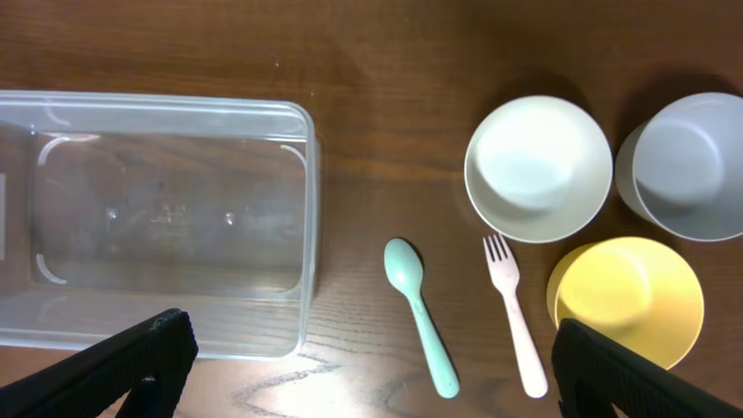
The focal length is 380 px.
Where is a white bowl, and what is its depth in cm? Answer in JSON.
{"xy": [538, 160], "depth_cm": 34.9}
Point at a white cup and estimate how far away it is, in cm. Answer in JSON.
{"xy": [679, 160], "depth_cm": 34.2}
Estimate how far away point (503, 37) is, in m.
0.35
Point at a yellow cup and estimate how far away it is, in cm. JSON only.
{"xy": [622, 286], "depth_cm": 34.8}
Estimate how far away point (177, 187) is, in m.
0.36
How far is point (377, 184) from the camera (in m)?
0.36
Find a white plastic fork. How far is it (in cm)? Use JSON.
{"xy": [502, 262], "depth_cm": 34.7}
